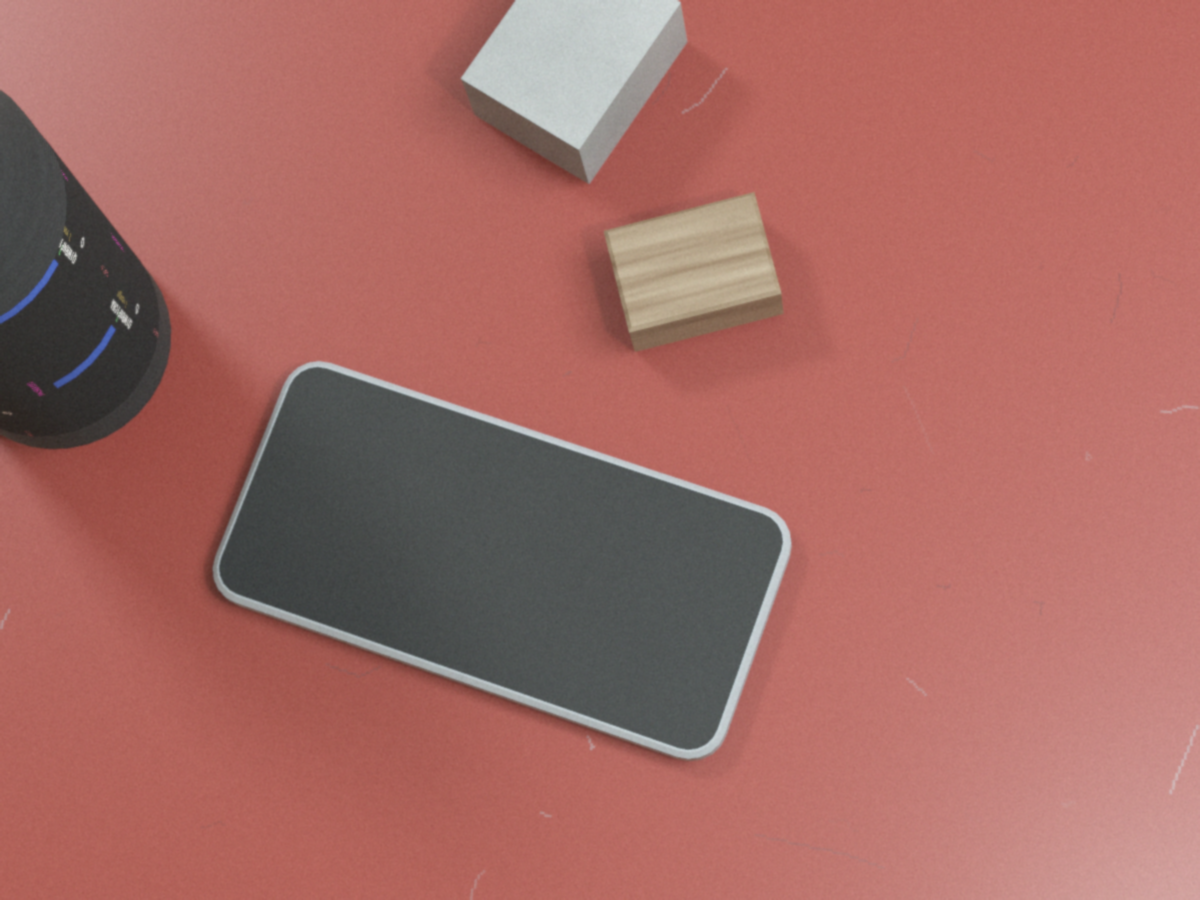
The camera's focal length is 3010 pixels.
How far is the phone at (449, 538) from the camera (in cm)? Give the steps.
Real size ≈ 15.1 cm
Opposite edges: (250, 469), (757, 646)
Size in pixels = √((757 − 250)² + (646 − 469)²) = 537 px
Distance = focal length × real size / size in pixels = 3010 × 15.1 / 537 = 84.6 cm
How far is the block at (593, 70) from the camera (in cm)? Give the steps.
Real size ≈ 4.7 cm
Opposite edges: (508, 11), (643, 104)
Size in pixels = √((643 − 508)² + (104 − 11)²) = 164 px
Distance = focal length × real size / size in pixels = 3010 × 4.7 / 164 = 86.3 cm
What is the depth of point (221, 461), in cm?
85.3
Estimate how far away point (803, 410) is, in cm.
84.1
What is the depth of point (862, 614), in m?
0.825
